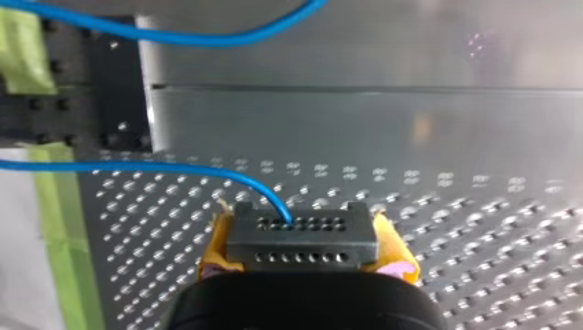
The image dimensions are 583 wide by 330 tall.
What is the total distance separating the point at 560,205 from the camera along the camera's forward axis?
245 millimetres

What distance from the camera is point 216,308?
7.7 cm

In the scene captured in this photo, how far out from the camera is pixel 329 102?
26.9 cm

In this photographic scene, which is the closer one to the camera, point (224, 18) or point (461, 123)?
point (461, 123)

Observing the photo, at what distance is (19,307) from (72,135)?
216mm

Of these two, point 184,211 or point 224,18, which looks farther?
point 184,211

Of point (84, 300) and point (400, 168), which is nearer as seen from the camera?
point (400, 168)

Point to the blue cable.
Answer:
(171, 169)

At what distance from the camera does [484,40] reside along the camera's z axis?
9.15 inches

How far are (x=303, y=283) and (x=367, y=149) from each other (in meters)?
0.197

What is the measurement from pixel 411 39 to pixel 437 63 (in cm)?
2.1

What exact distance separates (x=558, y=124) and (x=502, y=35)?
0.059m

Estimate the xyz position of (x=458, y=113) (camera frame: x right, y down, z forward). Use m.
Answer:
(0.098, -0.038, 0.247)

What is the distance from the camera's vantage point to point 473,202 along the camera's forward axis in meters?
0.259

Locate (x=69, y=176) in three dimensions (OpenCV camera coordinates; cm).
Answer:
(-19.1, 0.0, 35.5)

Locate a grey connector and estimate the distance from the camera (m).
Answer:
(300, 231), 0.117 m

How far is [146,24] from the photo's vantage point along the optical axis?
0.960 feet

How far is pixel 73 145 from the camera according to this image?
34.2cm

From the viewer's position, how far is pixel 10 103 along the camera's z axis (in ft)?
1.160
